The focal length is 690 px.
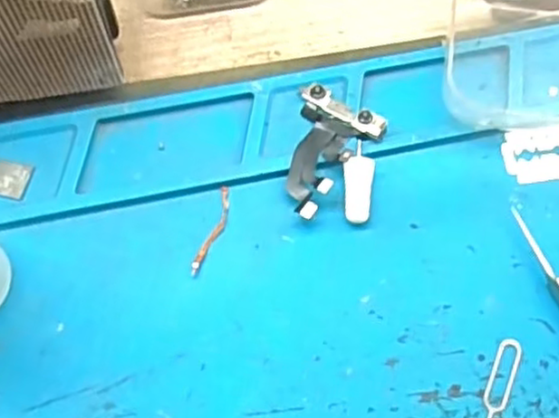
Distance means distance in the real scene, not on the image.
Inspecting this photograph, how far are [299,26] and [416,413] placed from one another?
0.534 feet

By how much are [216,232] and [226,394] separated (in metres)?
0.057

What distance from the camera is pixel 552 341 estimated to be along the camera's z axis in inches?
8.97

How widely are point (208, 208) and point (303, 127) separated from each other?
0.047 metres

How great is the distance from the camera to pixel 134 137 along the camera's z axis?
0.264 meters

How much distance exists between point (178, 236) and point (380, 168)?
0.253 ft

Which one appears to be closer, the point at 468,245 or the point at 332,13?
the point at 468,245

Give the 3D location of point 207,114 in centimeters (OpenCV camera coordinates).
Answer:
(-2.7, -3.6, 26.5)

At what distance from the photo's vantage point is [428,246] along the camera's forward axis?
243 mm

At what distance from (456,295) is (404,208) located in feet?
0.119

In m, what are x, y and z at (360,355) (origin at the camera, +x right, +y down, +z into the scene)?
(0.027, 0.049, 0.229)

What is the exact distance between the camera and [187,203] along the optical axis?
0.253m

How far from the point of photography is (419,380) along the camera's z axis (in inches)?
8.86

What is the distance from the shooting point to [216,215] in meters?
0.250

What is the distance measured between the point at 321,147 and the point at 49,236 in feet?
0.333

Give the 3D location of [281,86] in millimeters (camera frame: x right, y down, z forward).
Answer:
(1, -47, 268)

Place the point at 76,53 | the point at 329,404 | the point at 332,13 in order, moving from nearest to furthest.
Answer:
1. the point at 329,404
2. the point at 76,53
3. the point at 332,13

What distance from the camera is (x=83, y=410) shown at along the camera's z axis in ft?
0.737

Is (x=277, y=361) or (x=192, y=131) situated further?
(x=192, y=131)

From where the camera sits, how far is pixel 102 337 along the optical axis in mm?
234

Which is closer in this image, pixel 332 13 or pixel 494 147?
pixel 494 147

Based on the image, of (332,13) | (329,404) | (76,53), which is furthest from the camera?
(332,13)

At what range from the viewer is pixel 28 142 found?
0.262m
